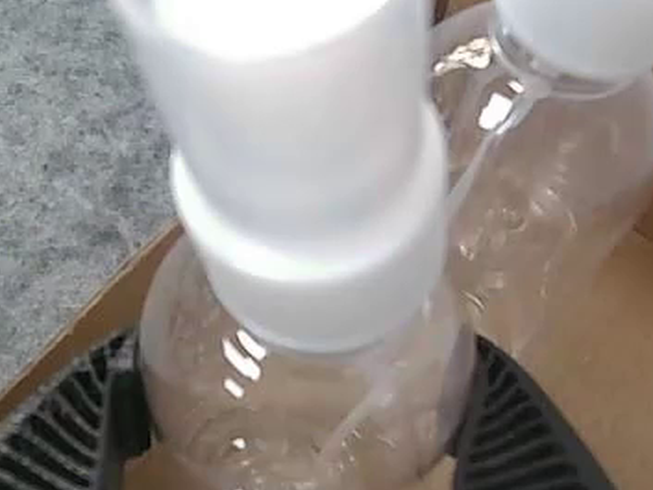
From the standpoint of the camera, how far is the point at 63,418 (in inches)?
4.15

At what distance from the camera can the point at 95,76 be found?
28.4cm

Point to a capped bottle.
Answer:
(304, 466)

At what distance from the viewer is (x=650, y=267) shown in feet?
0.921

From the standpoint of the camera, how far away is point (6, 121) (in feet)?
0.885

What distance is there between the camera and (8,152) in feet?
0.873

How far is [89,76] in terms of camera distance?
283mm

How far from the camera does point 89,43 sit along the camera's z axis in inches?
11.43
